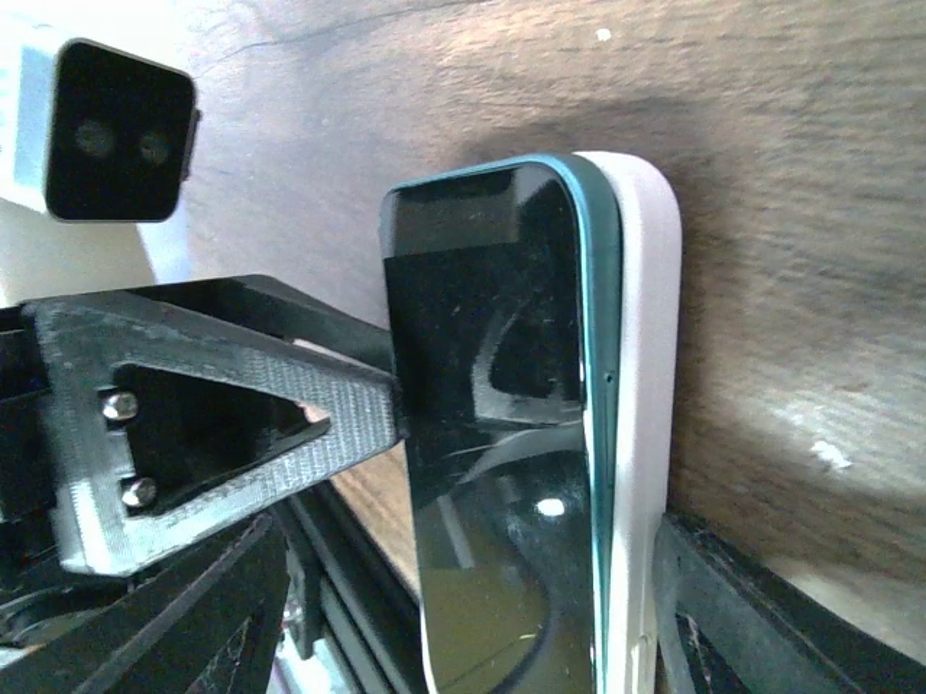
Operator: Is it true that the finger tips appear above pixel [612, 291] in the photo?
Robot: No.
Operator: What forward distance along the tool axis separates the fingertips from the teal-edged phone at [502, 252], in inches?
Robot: The forward distance from the fingertips along the tool axis to the teal-edged phone at [502, 252] is 0.9 inches.
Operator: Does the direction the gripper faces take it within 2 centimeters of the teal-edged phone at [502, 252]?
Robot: No.
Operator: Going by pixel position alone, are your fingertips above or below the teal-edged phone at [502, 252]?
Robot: The fingertips appear below the teal-edged phone at [502, 252] in the picture.
